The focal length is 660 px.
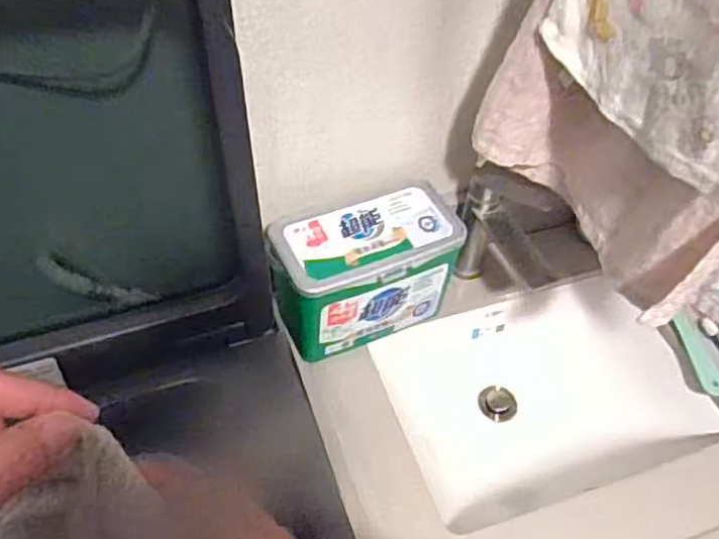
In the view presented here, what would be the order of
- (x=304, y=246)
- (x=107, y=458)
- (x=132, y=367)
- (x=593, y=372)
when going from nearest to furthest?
(x=107, y=458)
(x=132, y=367)
(x=304, y=246)
(x=593, y=372)

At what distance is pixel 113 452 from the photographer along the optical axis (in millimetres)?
313

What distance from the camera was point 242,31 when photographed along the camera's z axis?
2.070 feet

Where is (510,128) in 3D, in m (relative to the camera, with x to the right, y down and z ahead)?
(0.161, -0.150, 0.706)

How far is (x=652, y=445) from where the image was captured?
2.985ft

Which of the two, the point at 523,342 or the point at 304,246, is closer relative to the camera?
the point at 304,246

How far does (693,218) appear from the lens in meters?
0.554

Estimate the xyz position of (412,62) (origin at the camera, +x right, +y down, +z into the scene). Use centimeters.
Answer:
(5.9, -22.8, 72.9)

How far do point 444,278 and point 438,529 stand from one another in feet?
0.964

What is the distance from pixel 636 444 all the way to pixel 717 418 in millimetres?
116

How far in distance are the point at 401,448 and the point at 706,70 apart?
49.9 cm

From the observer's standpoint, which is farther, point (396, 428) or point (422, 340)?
point (422, 340)

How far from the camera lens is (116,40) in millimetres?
595

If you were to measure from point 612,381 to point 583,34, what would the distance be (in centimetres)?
53.7

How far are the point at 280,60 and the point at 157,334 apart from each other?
0.301m

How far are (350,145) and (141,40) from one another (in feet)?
0.908

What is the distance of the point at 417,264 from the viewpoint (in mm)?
758

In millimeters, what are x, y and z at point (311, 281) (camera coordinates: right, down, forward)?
(-51, 13, 722)

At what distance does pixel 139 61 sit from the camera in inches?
24.11

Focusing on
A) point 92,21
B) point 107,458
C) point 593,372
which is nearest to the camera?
point 107,458

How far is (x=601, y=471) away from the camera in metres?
0.945

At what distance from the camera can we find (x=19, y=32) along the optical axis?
57.3 cm

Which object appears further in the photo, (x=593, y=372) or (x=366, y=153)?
(x=593, y=372)
